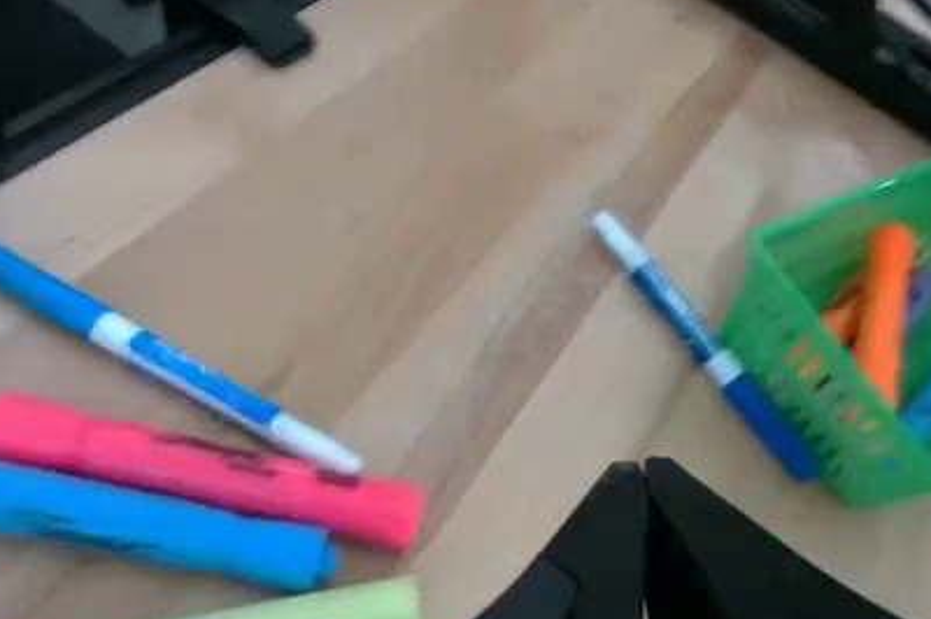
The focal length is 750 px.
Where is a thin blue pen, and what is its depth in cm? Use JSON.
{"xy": [152, 357], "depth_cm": 22.0}
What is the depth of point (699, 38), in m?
0.41
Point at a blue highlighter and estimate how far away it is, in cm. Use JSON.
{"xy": [70, 515], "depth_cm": 18.7}
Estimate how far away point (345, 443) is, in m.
0.23
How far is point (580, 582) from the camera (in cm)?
6.8
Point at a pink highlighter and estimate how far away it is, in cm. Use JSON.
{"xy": [196, 471], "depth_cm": 20.1}
